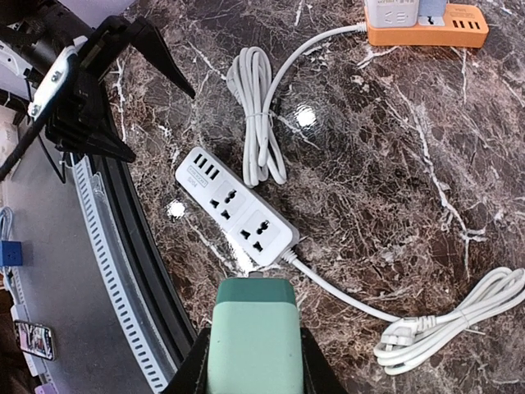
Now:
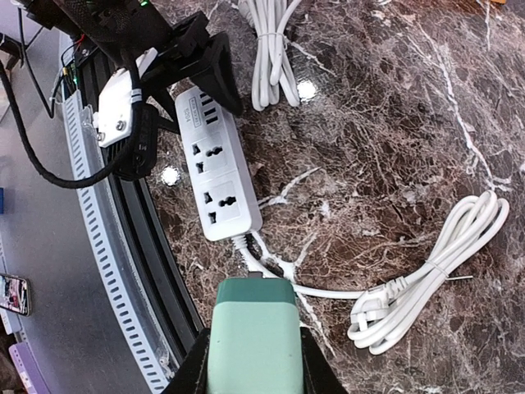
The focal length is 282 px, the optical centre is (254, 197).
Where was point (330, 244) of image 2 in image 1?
[319, 301]
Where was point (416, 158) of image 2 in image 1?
[393, 222]
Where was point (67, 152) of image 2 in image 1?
[81, 215]
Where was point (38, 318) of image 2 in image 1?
[64, 363]
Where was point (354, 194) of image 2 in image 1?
[338, 258]
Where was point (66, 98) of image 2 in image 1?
[76, 163]
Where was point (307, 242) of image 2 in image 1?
[299, 300]
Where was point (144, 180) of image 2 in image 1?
[156, 248]
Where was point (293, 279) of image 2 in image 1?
hidden
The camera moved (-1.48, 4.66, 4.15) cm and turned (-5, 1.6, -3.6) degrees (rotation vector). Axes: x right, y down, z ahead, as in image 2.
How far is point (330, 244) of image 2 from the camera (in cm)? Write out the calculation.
In image 1: (319, 301)
Lens distortion: too large to triangulate
Depth by eye ≈ 24.9 cm
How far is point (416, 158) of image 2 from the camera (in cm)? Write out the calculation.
In image 1: (393, 222)
Lens distortion: too large to triangulate
Depth by eye ≈ 22.9 cm
